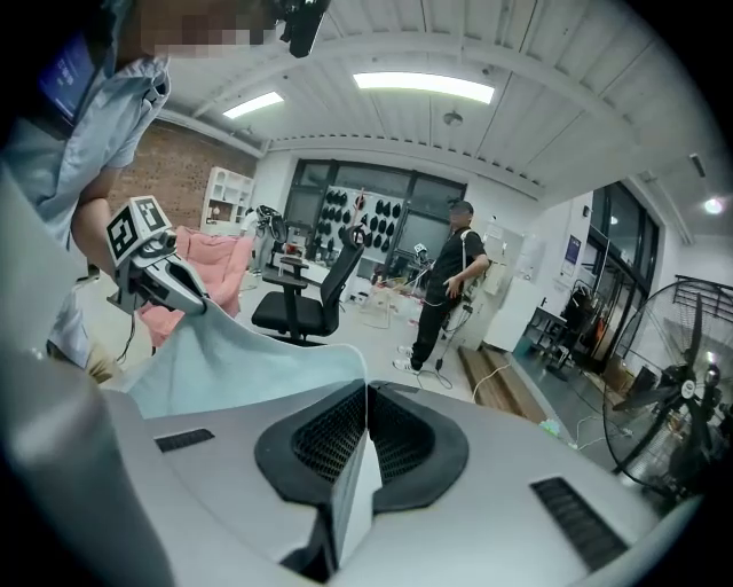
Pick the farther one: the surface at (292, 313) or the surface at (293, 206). the surface at (293, 206)
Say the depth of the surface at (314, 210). ~3.28 m
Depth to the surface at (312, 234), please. ~3.32 m
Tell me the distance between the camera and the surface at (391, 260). ~3.06 m
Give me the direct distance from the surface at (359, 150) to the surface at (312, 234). ~1.81 m
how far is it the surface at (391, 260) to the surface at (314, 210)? ~1.91 m
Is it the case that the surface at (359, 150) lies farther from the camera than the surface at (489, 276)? yes
